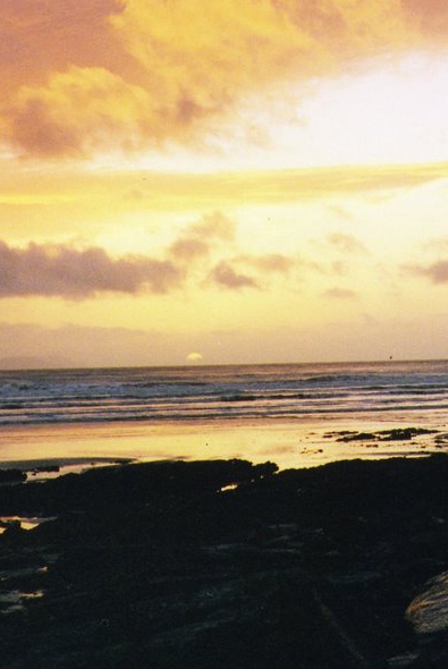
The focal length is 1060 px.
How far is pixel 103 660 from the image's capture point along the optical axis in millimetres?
7206

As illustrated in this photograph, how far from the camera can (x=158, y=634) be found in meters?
7.40

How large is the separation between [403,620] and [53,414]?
42604 mm

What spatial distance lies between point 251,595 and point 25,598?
5252mm

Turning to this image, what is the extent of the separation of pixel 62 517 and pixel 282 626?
11169mm

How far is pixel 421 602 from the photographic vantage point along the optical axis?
33.7 feet

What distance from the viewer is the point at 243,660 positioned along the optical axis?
7.05m

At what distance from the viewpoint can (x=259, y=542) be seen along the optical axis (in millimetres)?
15296

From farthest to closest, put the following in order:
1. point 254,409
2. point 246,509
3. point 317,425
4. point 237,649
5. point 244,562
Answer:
point 254,409
point 317,425
point 246,509
point 244,562
point 237,649

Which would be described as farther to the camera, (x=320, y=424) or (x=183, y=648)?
(x=320, y=424)

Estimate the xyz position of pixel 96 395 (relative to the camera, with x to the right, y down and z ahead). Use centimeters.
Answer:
(-862, 412, 7216)

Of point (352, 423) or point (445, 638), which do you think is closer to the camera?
point (445, 638)

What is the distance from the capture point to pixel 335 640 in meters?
7.15

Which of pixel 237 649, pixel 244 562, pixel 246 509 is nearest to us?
pixel 237 649

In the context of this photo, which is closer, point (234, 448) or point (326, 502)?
point (326, 502)

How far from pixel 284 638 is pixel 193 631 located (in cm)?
63

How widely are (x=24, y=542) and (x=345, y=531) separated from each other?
15.6ft

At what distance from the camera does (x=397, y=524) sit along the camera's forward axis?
1622 cm

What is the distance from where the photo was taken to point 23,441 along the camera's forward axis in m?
36.8

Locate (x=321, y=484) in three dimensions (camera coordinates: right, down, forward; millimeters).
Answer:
(1853, 2854, 20589)

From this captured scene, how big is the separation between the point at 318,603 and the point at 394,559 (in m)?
6.46

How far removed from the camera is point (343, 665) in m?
7.05

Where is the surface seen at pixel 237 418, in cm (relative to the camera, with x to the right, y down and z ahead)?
(57, 361, 4588)
